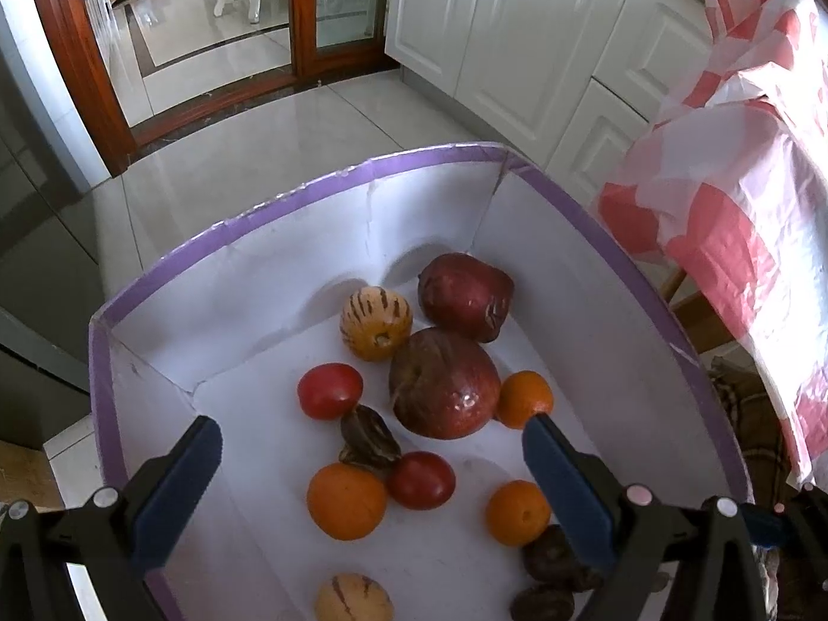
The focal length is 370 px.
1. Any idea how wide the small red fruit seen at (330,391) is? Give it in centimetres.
3.9
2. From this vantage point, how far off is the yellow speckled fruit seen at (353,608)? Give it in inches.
6.0
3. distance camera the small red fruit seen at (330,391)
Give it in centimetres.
20.6
